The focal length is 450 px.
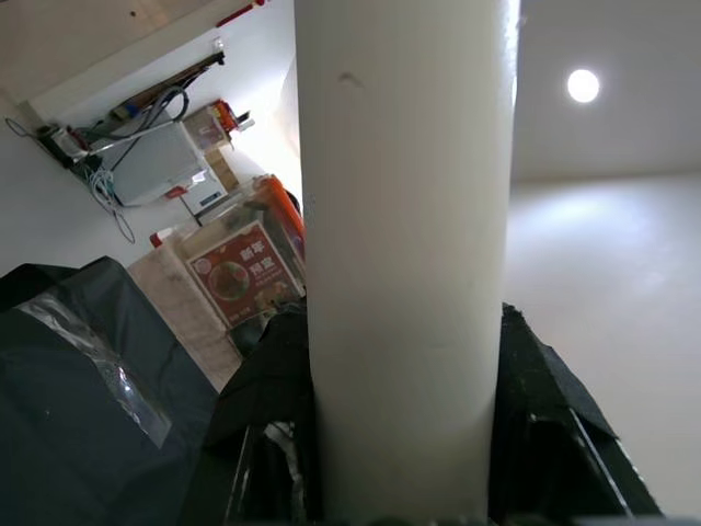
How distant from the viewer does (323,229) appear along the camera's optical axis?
0.061 meters

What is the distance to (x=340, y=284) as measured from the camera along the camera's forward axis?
0.200 ft

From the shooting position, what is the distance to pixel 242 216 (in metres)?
1.046

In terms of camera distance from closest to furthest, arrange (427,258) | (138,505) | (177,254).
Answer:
(427,258) < (138,505) < (177,254)

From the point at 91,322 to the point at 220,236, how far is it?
0.611 metres

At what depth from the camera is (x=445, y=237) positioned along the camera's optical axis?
0.058 metres

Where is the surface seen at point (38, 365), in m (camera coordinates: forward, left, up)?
(0.330, 0.231, -0.073)

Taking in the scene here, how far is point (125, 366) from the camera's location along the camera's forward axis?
0.452m

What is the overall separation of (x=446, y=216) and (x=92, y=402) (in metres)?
0.396

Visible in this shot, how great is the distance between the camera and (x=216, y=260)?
3.362 ft

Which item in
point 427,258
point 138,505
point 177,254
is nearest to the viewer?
point 427,258

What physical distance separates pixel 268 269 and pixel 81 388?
27.35 inches

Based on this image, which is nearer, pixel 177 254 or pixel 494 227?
pixel 494 227

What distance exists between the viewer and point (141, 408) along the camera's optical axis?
43.3cm

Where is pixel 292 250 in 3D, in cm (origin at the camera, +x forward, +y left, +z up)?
(106.3, 14.4, 3.6)

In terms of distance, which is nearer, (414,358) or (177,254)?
(414,358)

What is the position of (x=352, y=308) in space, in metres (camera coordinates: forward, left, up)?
(0.061, 0.000, -0.006)

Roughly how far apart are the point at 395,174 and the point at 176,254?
1.024m

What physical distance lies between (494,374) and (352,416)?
0.022 meters

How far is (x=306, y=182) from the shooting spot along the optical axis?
0.063 metres

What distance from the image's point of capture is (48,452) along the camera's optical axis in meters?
0.291
